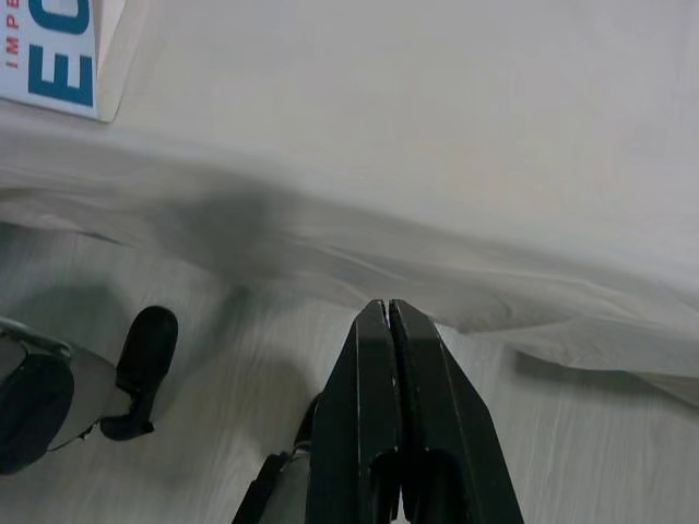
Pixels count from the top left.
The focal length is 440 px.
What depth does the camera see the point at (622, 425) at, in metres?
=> 0.69 m from the camera.
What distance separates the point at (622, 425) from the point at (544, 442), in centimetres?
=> Roughly 14 cm.
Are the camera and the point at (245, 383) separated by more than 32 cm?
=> Yes
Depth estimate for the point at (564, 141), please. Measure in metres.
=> It's about 0.25 m away.
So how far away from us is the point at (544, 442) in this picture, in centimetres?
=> 67 cm from the camera.
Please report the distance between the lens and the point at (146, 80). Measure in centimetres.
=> Roughly 25 cm from the viewpoint.
